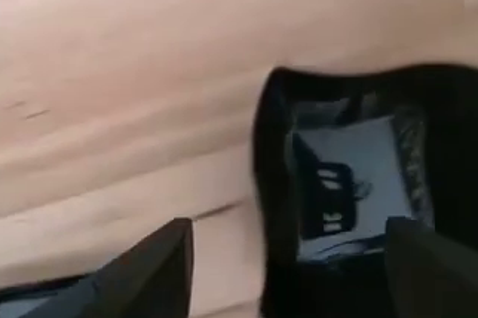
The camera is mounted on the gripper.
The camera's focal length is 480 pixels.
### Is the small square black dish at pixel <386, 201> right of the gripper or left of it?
right

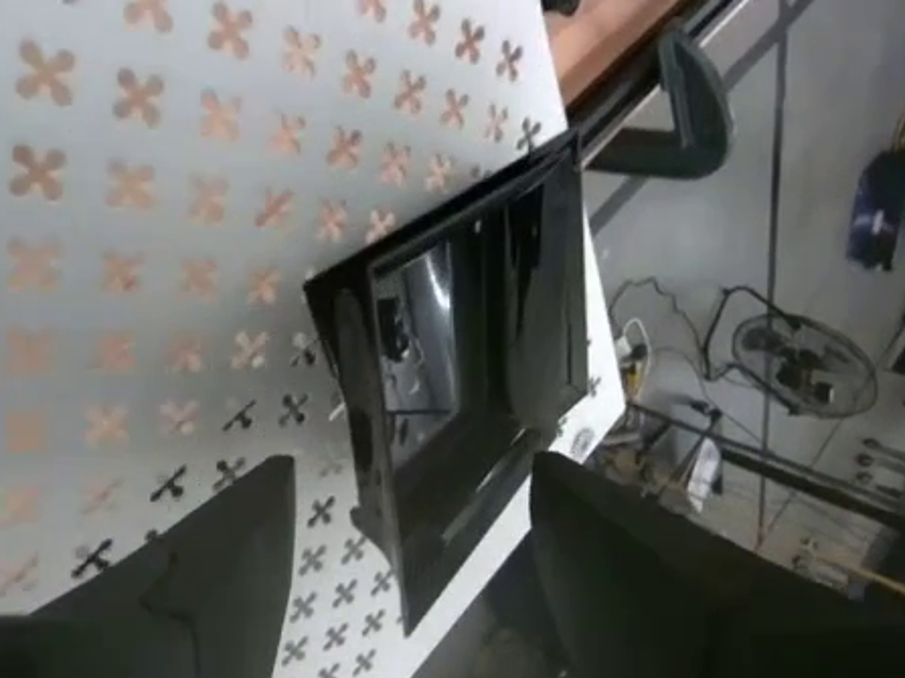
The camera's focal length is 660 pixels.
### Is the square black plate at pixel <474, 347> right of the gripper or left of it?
right

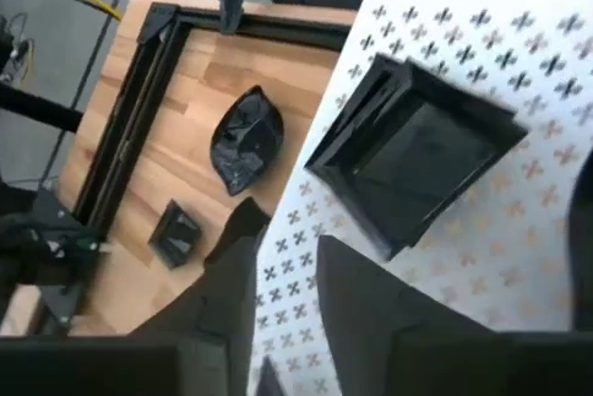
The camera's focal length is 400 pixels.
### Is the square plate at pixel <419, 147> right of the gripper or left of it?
right

